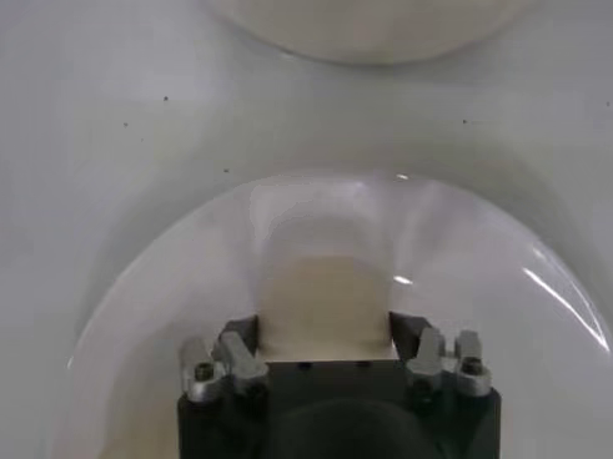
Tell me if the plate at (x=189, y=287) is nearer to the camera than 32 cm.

yes

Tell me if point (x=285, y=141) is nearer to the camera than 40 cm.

yes

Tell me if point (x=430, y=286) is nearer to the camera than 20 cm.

no

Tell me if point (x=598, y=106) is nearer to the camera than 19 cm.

no

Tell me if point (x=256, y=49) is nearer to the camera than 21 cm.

no

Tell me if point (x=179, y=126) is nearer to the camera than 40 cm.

yes

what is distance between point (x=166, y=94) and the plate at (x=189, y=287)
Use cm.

12.8

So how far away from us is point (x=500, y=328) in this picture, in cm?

24.4

